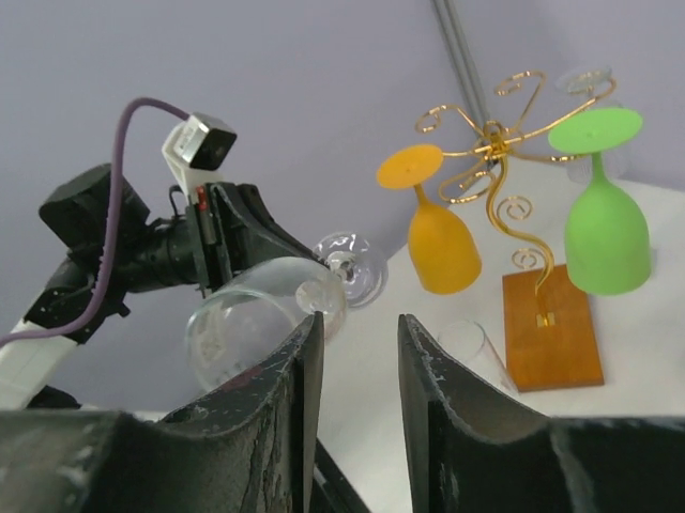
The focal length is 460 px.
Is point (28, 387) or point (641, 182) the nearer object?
point (28, 387)

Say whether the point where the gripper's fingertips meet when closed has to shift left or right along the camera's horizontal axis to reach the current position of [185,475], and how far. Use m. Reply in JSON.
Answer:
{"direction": "left", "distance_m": 0.020}

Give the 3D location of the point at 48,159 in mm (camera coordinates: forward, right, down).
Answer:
(686, -419, -139)

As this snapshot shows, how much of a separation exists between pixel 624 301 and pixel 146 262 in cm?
62.0

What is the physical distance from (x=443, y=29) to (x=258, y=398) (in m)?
0.99

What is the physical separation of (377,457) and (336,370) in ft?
0.63

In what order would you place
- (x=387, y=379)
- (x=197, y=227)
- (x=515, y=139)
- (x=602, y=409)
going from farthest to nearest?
(x=387, y=379), (x=602, y=409), (x=515, y=139), (x=197, y=227)

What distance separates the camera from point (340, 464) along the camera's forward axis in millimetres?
669

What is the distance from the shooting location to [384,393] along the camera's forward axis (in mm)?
723

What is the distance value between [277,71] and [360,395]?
561 millimetres

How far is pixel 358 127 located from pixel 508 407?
87.6 cm

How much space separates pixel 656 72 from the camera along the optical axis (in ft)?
2.15

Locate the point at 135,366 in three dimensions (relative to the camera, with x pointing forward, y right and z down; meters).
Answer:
(0.849, -0.369, 0.196)

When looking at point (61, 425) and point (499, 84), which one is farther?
point (499, 84)

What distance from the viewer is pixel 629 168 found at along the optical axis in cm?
80.2

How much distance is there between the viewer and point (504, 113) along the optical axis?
3.194 feet

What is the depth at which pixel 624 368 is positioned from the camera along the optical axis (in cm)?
56.8

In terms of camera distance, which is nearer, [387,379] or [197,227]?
[197,227]

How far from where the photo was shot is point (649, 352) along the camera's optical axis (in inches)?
22.36

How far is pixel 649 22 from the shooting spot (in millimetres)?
619

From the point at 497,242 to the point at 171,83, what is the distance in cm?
61.3

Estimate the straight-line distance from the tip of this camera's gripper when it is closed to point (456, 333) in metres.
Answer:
0.30

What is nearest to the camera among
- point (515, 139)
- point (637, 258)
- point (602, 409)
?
point (637, 258)

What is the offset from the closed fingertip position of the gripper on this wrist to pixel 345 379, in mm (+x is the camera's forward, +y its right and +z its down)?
(633, 0, 187)

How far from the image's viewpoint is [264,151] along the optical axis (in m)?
0.83

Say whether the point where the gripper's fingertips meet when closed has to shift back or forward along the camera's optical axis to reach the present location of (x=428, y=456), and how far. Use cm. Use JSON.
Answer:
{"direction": "back", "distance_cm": 7.9}

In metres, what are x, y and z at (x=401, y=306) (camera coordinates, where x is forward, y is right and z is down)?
(0.846, 0.110, 0.091)
